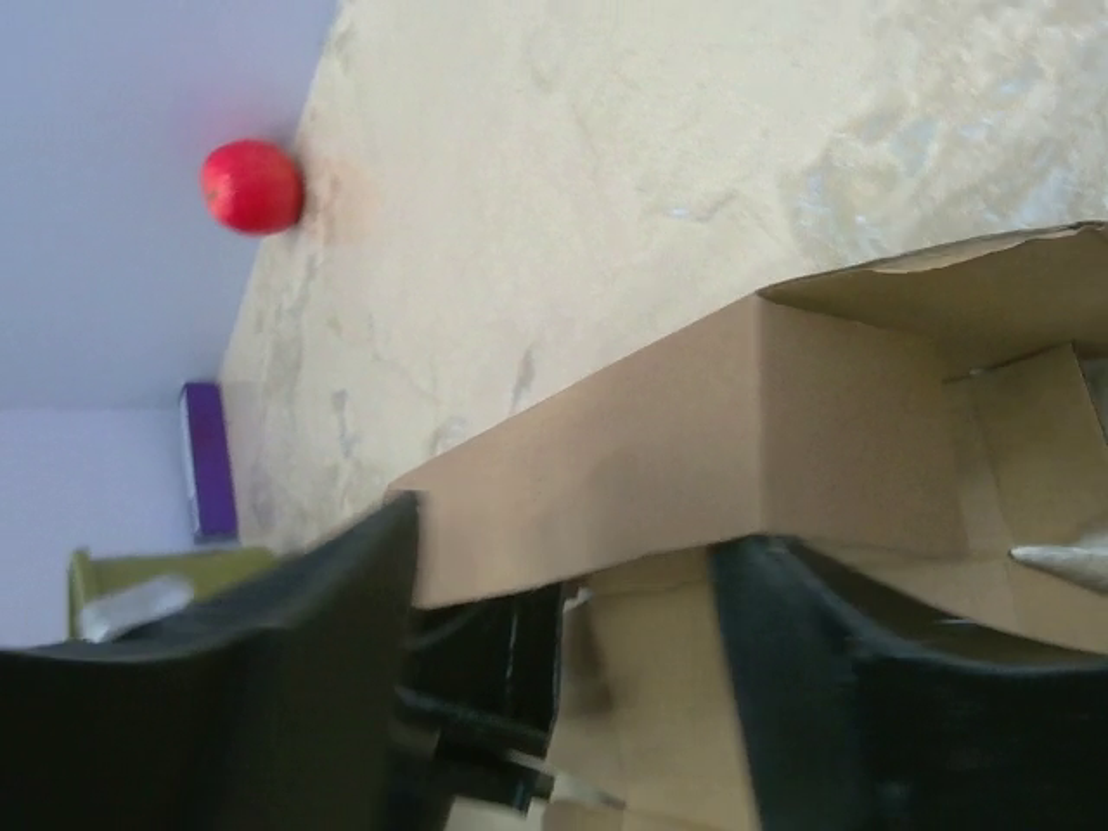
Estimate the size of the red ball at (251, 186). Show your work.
Actual span ≈ 7.6 cm
Edge pixels: (203, 186), (303, 186)
Apparent span = 303 - 203 = 100 px
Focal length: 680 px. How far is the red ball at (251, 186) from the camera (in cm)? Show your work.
Distance = focal length · actual span / apparent span = 680 · 7.6 / 100 = 51.7 cm
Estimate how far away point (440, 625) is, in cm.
25.0
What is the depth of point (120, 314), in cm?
68.8
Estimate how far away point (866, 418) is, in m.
0.14
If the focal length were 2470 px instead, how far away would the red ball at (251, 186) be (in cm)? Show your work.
Distance = focal length · actual span / apparent span = 2470 · 7.6 / 100 = 187.7 cm
